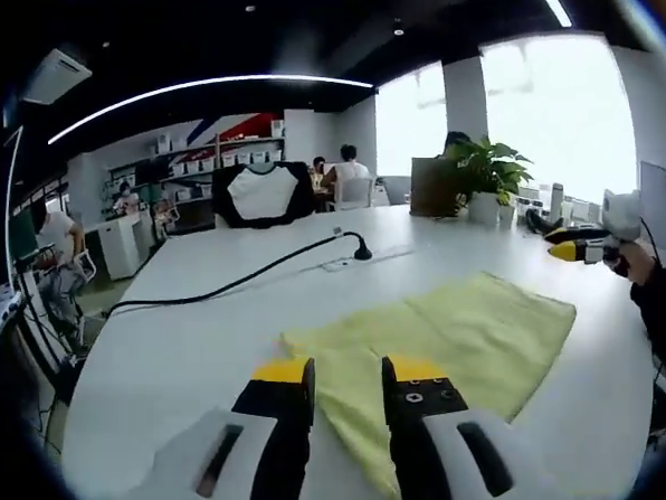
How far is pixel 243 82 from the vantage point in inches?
131.86

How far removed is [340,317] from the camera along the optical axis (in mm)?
295

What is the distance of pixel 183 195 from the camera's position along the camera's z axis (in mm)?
4123

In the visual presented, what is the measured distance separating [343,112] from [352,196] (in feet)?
11.480

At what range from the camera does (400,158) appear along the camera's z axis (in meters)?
3.565

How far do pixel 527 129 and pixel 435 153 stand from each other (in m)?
1.436

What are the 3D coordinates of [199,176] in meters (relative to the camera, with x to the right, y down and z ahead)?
(-2.823, -1.536, 4.181)

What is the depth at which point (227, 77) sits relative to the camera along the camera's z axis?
2528mm

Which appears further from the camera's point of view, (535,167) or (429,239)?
(535,167)

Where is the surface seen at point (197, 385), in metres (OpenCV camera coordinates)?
(-0.140, 0.134, 0.178)

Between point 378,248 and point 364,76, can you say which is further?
point 364,76

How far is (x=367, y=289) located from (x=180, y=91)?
487.7 centimetres

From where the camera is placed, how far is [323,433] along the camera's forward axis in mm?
140

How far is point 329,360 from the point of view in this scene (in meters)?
0.216

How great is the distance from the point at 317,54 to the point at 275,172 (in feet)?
10.129

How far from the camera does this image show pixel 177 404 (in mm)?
149

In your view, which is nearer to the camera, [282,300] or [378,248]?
[282,300]
